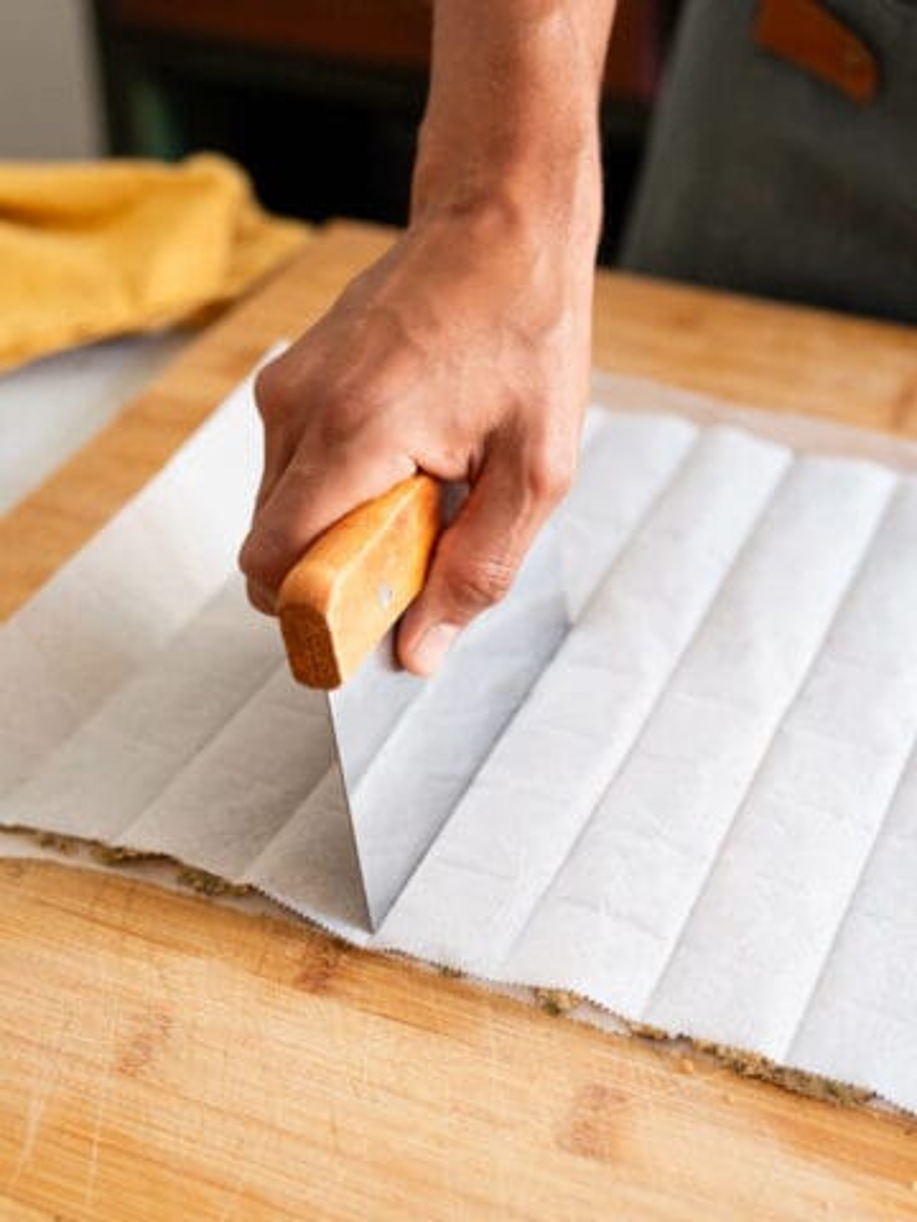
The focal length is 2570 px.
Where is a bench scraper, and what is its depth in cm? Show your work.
Pixel: (390, 703)
Opposite edges: (375, 927), (421, 474)
Apparent span = √((421 - 375)² + (927 - 474)²) = 455 px
True span ≈ 13.0 cm
Distance from the camera = focal length · true span / apparent span = 2570 · 13.0 / 455 = 73.4 cm
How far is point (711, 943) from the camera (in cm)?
71.7
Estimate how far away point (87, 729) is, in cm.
80.1
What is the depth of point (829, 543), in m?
0.865
